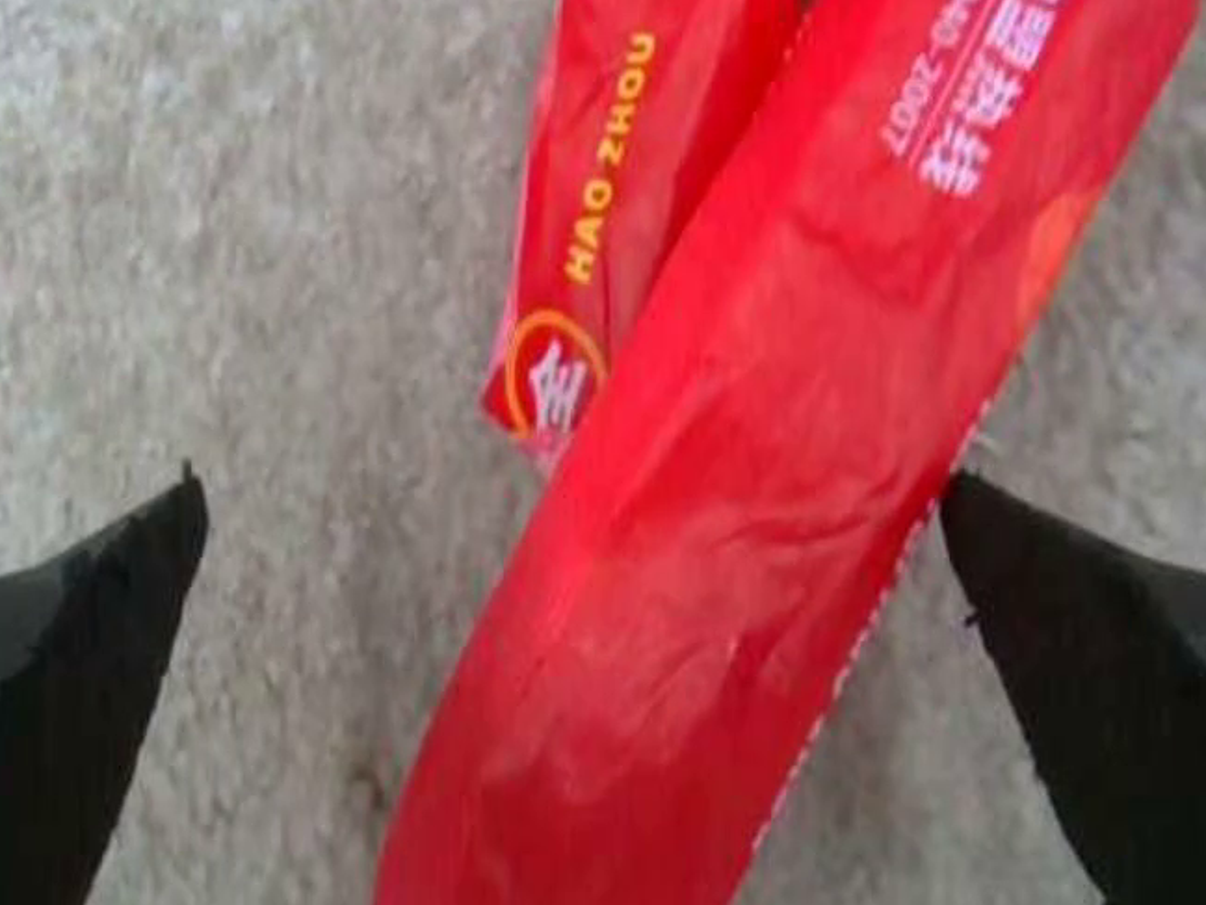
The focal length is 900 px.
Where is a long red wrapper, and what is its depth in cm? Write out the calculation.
Pixel: (859, 277)
Endpoints: (611, 380), (914, 530)
Size in pixels = √((914 - 611)² + (530 - 380)²) = 338 px
Physical size ≈ 4.2 cm
Depth = focal length × physical size / size in pixels = 900 × 4.2 / 338 = 11.2 cm
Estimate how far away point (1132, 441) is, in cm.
14.1
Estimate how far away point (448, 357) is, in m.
0.164
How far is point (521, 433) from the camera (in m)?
0.141
